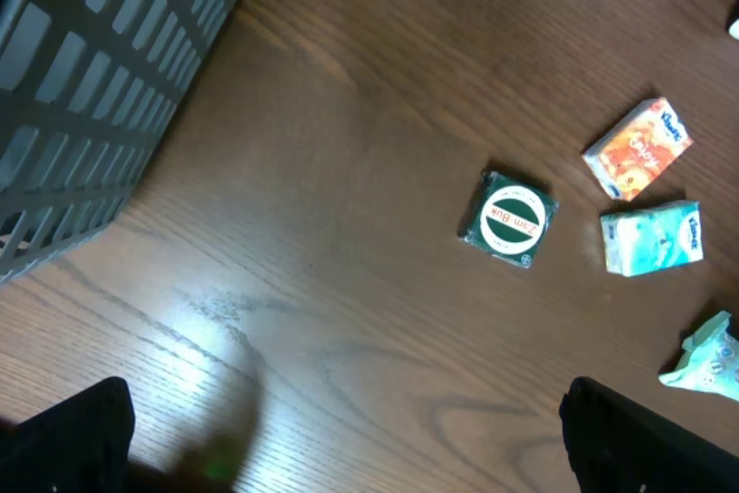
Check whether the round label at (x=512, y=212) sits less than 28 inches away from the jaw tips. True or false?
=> true
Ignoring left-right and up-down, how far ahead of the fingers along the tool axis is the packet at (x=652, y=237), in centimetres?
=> 26.3 centimetres from the fingertips.
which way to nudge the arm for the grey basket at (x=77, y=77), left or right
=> From what I can see, left.
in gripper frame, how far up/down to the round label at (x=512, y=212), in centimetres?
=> The gripper should go 6.2 centimetres down.
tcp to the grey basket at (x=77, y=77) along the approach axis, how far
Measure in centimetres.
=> It's 11.3 centimetres.
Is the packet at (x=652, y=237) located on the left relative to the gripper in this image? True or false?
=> false
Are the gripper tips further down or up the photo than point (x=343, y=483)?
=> In the photo, the gripper tips appear further up.
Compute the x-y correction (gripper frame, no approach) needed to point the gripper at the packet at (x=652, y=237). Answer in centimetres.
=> It's 25.7 centimetres right and 8.2 centimetres down.
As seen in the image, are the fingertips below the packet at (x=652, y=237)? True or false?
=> True.
